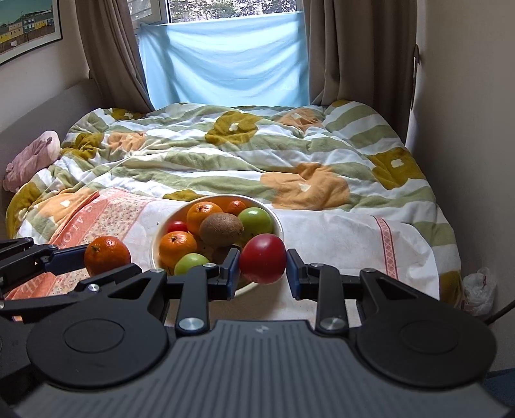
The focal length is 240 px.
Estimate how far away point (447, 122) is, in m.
0.788
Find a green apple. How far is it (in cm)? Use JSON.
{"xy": [192, 257], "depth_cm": 29.2}
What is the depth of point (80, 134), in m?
1.088
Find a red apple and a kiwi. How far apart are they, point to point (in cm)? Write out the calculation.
Red apple: pixel (263, 256), depth ≈ 13.5 cm
Kiwi: pixel (220, 230), depth ≈ 31.0 cm
Gap across the image ≈ 5.4 cm
Depth gap = 31.0 - 13.5 = 17.5 cm
Distance = sqrt(gap across the image^2 + depth gap^2) = sqrt(5.4^2 + 17.5^2) = 18.3 cm
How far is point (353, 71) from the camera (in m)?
1.025
